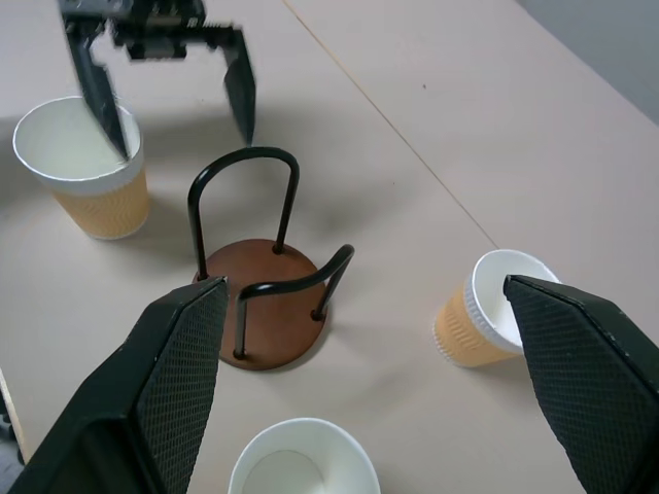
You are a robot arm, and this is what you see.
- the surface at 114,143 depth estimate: 9.0 inches.
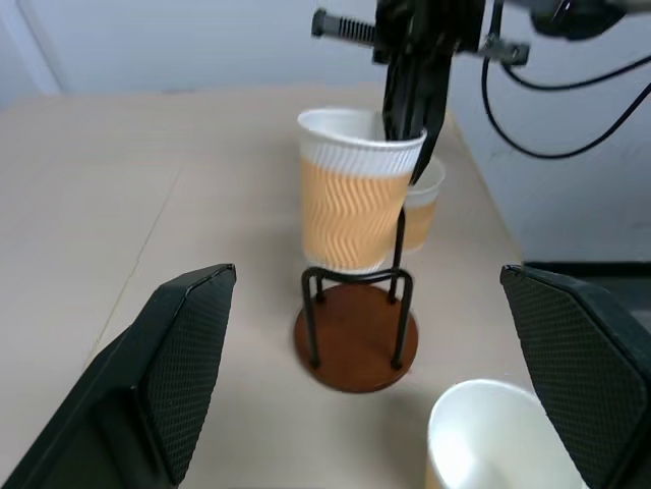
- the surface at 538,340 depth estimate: 3.4 inches.
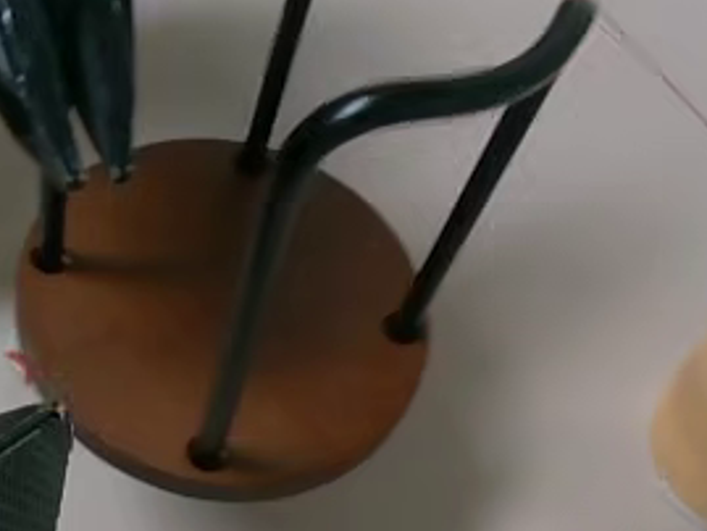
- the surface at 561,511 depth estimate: 12.5 inches.
